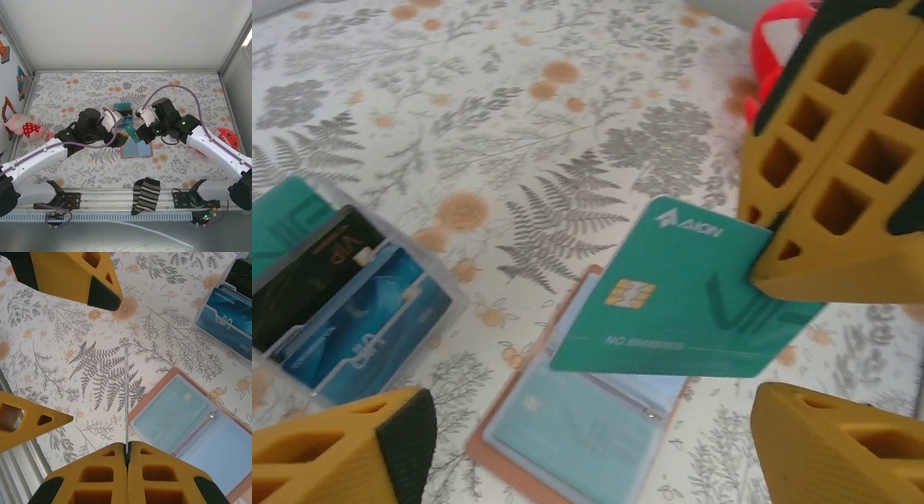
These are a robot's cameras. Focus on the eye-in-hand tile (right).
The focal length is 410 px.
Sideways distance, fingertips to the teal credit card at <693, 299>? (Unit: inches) Something like 1.0 in to the right.
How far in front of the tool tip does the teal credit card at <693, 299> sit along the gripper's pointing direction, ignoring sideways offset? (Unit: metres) Approx. 0.022 m.
